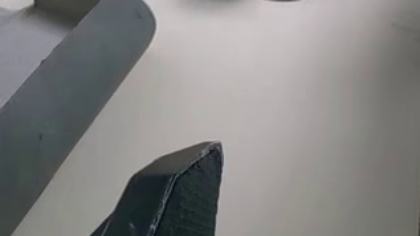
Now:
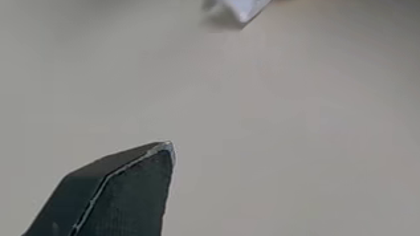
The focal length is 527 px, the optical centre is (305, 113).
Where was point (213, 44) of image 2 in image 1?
out of view
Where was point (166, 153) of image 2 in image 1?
on the gripper
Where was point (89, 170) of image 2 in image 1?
on the gripper
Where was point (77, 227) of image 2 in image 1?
on the gripper
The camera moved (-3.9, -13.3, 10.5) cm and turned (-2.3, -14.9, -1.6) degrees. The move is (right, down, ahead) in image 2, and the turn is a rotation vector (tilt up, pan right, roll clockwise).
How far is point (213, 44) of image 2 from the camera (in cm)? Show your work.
In image 1: out of view, so can't triangulate
Estimated depth ≈ 25.6 cm
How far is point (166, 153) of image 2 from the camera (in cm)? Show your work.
In image 1: it moves with the camera, so can't triangulate
Estimated depth ≈ 9.8 cm
